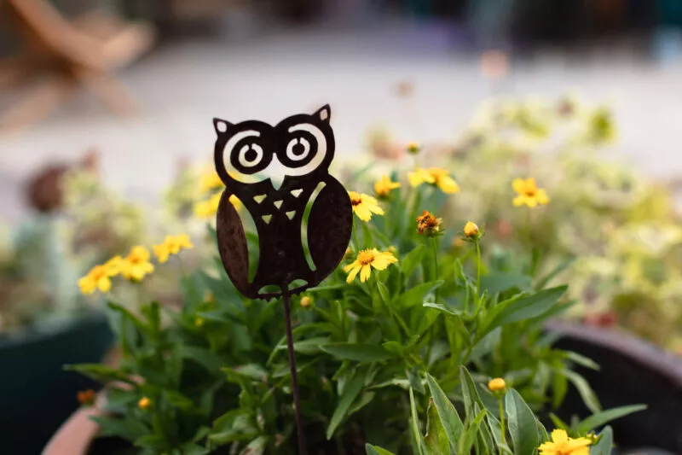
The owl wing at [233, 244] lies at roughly 82.3 centimeters from the camera.
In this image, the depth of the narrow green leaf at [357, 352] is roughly 87.5 centimeters.
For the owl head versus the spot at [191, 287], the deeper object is the spot at [191, 287].
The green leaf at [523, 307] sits 89.5 centimeters from the camera.
